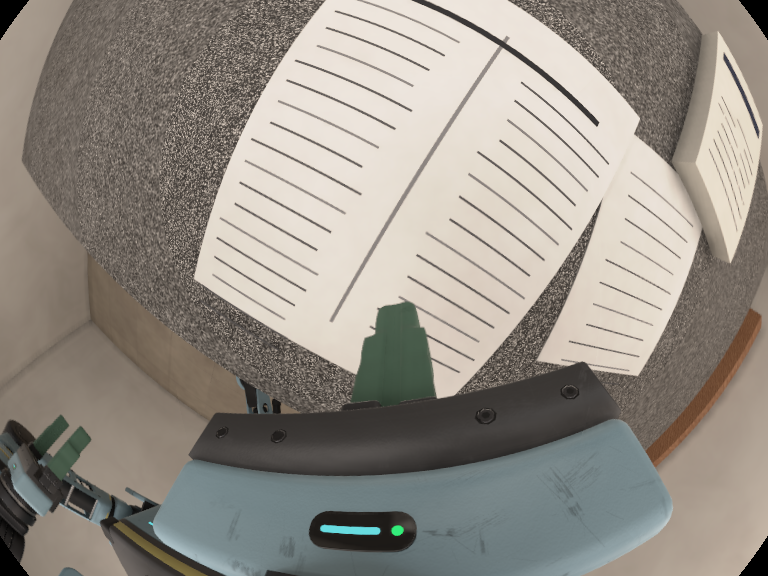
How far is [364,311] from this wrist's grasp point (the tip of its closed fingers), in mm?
139

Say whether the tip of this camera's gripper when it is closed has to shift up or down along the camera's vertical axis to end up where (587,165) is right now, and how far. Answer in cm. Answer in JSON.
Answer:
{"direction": "up", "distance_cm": 14.5}

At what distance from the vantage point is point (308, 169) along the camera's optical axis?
0.24 metres

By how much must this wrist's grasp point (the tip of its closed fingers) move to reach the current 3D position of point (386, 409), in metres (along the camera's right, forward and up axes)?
(-0.008, -0.089, -0.012)

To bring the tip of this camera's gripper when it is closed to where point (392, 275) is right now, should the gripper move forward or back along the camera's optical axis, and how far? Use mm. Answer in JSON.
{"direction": "forward", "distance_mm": 120}

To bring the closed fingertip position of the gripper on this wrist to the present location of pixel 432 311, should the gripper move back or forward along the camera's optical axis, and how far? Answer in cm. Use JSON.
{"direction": "forward", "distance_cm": 13.1}

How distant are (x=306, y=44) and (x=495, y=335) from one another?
1.210 ft

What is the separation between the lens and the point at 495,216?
24.3 centimetres

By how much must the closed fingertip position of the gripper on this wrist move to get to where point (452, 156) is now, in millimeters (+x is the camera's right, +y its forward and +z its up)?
(54, 74, 137)

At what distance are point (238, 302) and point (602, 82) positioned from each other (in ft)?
1.62

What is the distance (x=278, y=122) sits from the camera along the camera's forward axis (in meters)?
0.22

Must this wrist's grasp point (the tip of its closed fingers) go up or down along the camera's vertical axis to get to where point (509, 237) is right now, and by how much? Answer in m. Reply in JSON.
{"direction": "up", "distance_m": 0.067}

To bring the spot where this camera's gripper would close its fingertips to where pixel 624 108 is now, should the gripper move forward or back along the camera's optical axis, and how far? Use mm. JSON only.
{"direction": "forward", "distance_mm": 27}

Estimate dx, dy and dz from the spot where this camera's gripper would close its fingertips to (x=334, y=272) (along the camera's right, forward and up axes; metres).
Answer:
(-0.058, 0.122, 0.033)

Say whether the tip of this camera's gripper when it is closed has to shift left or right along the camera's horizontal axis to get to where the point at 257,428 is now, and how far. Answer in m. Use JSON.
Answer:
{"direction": "left", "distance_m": 0.043}

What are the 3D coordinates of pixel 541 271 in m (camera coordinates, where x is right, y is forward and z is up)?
(0.167, 0.258, 0.017)

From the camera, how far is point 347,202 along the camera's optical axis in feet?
0.81

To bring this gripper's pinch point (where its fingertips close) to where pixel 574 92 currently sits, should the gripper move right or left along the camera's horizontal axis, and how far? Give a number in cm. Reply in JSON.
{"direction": "right", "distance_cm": 18.8}

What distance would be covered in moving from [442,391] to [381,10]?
0.43 m

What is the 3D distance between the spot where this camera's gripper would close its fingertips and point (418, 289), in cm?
12.7
